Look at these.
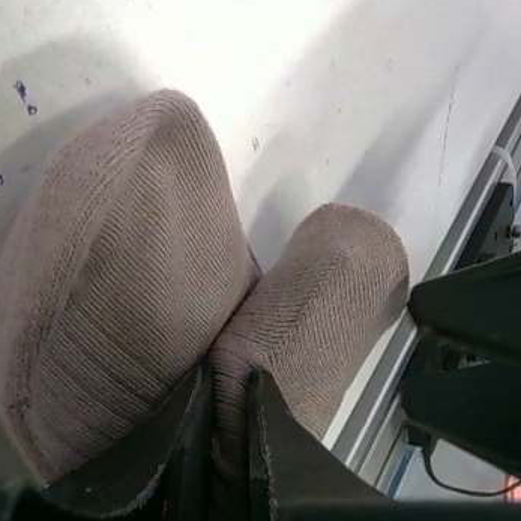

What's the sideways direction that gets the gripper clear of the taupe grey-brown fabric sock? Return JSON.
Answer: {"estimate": "right"}
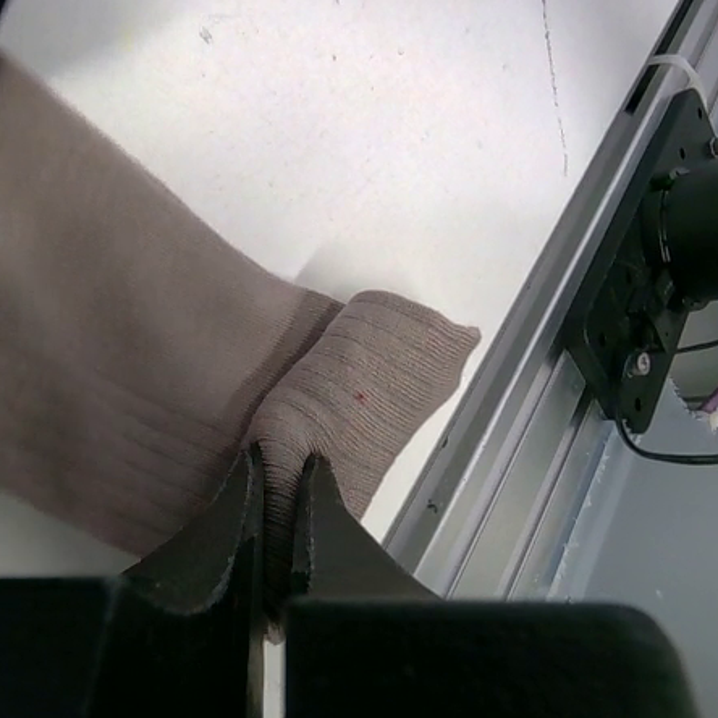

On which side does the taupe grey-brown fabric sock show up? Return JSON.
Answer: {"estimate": "left"}
